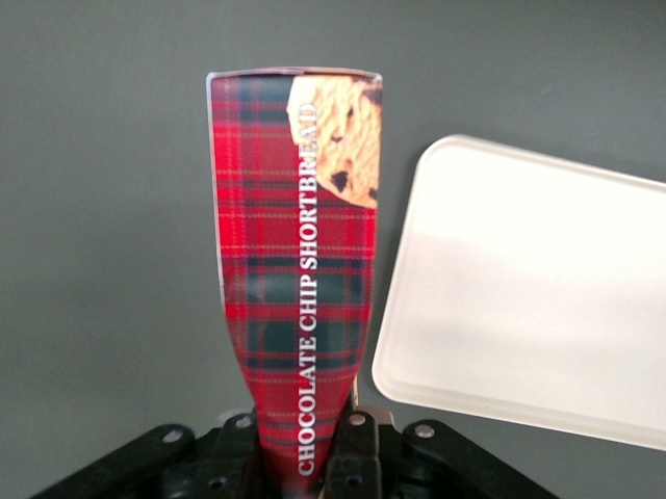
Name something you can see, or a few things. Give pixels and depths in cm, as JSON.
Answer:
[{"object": "box", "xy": [297, 261], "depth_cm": 9.6}]

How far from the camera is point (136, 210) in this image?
355 millimetres

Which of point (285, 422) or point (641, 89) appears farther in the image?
point (641, 89)

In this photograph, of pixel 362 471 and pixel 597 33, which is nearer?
pixel 362 471

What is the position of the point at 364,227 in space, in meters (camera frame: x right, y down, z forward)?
(0.007, -0.007, 0.096)

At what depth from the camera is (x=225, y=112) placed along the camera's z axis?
8.9 centimetres

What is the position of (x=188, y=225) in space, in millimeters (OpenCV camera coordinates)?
(-131, -27, 359)

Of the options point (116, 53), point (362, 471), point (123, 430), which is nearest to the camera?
point (362, 471)

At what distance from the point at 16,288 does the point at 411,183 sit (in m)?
0.370

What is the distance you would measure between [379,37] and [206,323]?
0.988ft

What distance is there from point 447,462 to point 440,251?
0.970ft

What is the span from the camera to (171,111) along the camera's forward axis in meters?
0.343

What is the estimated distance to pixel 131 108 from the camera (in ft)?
1.118

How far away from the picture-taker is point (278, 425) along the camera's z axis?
0.106m

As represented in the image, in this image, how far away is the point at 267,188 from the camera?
3.62 inches

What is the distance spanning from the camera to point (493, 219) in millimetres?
377

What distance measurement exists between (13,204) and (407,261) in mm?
352

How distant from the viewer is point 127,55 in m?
0.334
